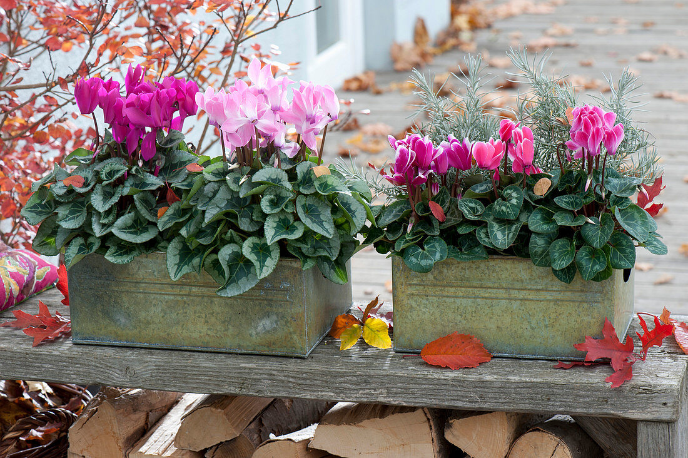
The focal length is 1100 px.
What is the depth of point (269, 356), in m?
1.479
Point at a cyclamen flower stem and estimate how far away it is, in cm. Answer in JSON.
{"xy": [322, 145], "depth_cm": 148.6}
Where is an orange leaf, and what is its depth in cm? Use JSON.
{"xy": [455, 352], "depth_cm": 143.9}
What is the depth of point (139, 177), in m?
1.471
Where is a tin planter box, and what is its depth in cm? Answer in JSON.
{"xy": [200, 308], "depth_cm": 148.4}
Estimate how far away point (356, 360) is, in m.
1.472
